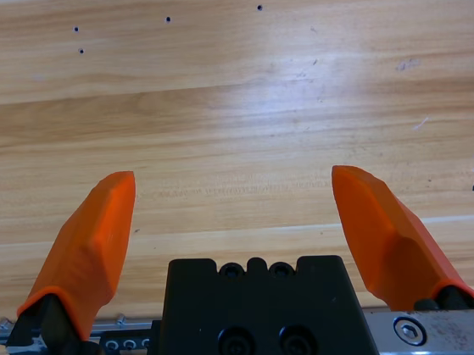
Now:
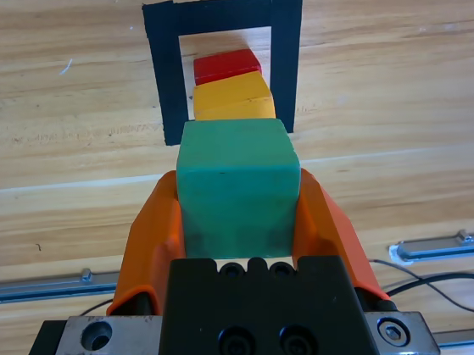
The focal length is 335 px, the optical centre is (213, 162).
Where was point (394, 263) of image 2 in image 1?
out of view
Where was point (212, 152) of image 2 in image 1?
out of view
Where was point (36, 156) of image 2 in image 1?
hidden
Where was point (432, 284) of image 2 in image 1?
out of view
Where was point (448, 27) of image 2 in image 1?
out of view
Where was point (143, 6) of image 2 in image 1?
out of view
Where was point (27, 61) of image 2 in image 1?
[391, 118]
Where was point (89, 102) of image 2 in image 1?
[425, 153]
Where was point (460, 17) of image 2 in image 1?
out of view
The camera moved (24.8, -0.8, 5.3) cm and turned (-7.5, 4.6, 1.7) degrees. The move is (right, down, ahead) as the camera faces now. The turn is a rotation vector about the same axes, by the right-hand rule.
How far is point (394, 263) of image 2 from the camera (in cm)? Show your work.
Same point in image 1: out of view, so can't triangulate
Depth by eye ≈ 36.4 cm
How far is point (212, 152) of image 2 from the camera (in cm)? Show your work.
Same point in image 1: out of view, so can't triangulate
Depth by eye ≈ 11.3 cm
